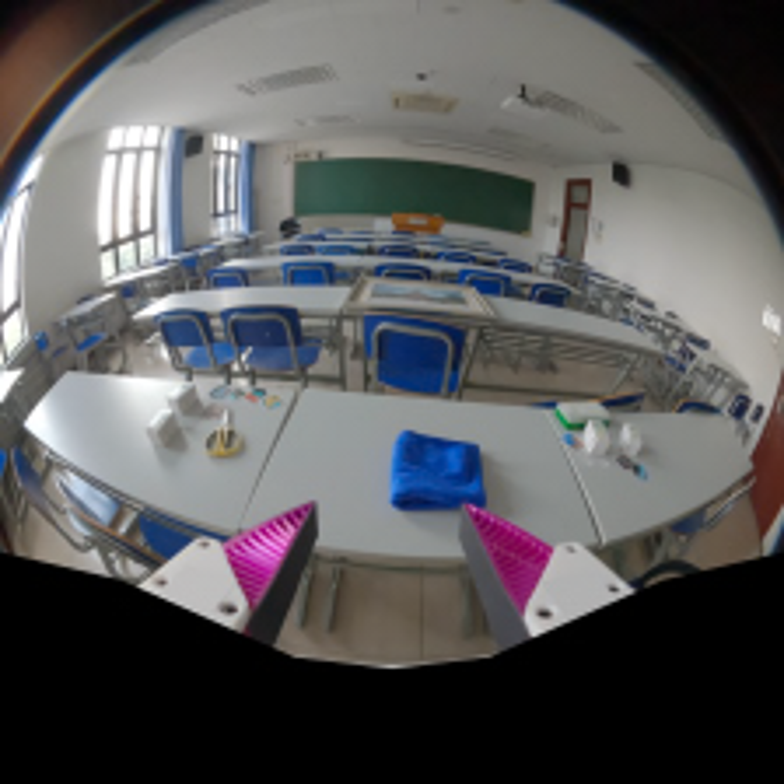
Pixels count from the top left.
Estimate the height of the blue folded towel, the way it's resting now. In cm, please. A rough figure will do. 4 centimetres
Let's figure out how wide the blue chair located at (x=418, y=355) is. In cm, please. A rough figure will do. 37 centimetres
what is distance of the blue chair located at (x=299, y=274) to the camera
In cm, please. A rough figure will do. 203 centimetres
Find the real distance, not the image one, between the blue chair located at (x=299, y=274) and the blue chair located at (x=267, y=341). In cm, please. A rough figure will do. 99 centimetres
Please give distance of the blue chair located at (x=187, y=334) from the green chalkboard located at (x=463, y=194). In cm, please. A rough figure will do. 642 centimetres
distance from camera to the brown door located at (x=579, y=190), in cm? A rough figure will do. 436 centimetres
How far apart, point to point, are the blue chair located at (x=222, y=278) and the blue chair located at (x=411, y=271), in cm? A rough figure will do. 139 centimetres
